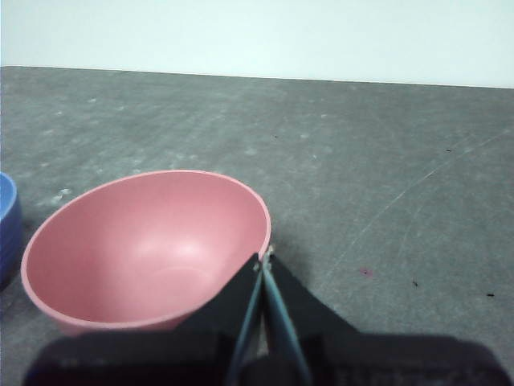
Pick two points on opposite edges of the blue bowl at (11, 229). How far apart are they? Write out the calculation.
Physical size ~ 6.8 cm
Edges: (11, 178), (11, 267)
Apparent size = 267 - 178 = 89 px
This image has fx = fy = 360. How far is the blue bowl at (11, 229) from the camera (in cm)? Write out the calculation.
Depth = focal length * physical size / apparent size = 360 * 6.8 / 89 = 27.5 cm
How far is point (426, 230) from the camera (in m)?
0.330
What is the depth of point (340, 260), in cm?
30.1
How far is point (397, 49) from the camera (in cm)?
67.5
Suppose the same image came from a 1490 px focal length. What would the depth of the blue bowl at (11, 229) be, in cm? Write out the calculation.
Depth = focal length * physical size / apparent size = 1490 * 6.8 / 89 = 113.8 cm
